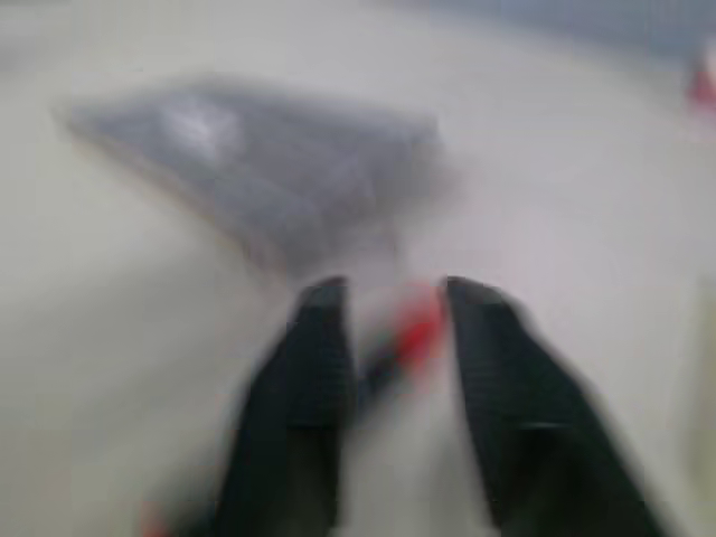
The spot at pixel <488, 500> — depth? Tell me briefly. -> It's roughly 0.073 m from the lens.
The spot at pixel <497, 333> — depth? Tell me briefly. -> It's roughly 0.072 m from the lens.
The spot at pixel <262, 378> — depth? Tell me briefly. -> It's roughly 0.069 m from the lens.
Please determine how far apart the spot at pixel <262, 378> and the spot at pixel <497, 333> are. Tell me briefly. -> Around 0.038 m, point to point.
